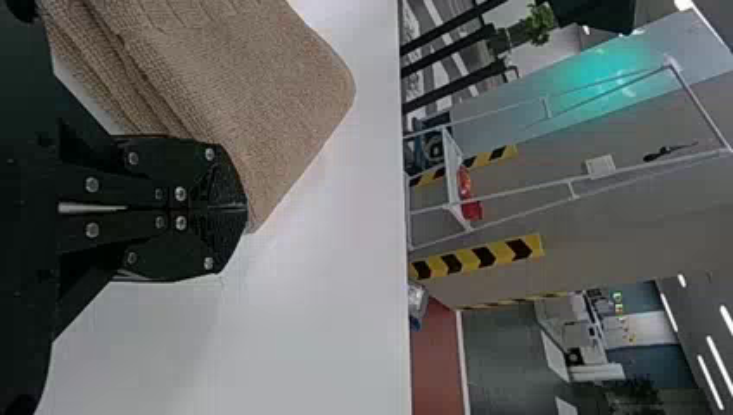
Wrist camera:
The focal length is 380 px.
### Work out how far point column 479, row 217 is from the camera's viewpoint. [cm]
197.2

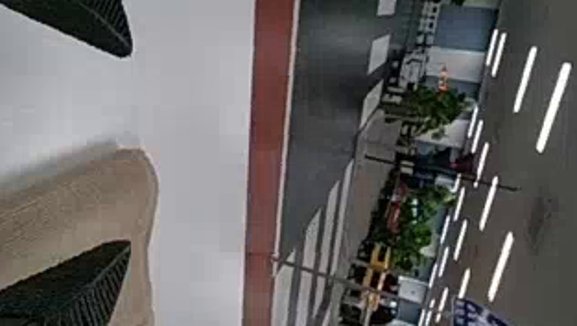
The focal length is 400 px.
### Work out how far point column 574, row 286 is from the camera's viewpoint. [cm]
389.3

